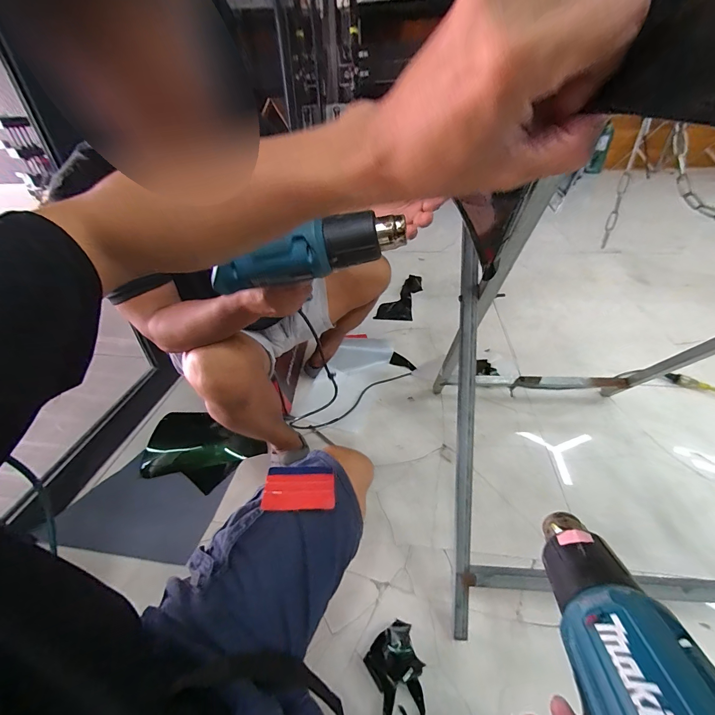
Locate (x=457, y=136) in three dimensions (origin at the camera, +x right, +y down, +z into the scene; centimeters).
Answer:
(4.2, -9.3, 14.5)

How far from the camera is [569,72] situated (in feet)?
0.40

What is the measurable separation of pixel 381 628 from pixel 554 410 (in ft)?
2.60

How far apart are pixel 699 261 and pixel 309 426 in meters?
2.35

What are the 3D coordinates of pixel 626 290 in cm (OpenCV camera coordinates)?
(134.6, -33.6, 172.3)

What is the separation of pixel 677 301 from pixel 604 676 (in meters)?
2.00

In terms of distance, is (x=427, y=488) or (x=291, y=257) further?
(x=427, y=488)

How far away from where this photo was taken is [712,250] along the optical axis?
77.35 inches

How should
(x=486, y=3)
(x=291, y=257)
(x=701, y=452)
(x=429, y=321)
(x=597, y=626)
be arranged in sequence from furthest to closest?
(x=429, y=321), (x=701, y=452), (x=291, y=257), (x=597, y=626), (x=486, y=3)

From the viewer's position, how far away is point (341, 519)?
0.48 meters

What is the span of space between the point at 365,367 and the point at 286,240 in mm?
893

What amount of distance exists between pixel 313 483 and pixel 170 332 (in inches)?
13.88

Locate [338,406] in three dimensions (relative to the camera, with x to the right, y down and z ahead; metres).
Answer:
(-0.060, 0.155, 1.104)

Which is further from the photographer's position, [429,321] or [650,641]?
[429,321]

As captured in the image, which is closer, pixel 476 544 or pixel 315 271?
pixel 315 271

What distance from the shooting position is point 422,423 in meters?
1.04

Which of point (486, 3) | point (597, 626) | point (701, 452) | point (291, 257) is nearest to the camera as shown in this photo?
point (486, 3)

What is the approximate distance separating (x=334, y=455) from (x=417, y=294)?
1.30 metres

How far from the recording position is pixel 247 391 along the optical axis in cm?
59.0

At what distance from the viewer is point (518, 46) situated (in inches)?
4.45

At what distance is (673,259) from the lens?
1.99 m

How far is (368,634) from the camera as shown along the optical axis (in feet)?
2.08

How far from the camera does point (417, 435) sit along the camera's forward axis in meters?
1.00
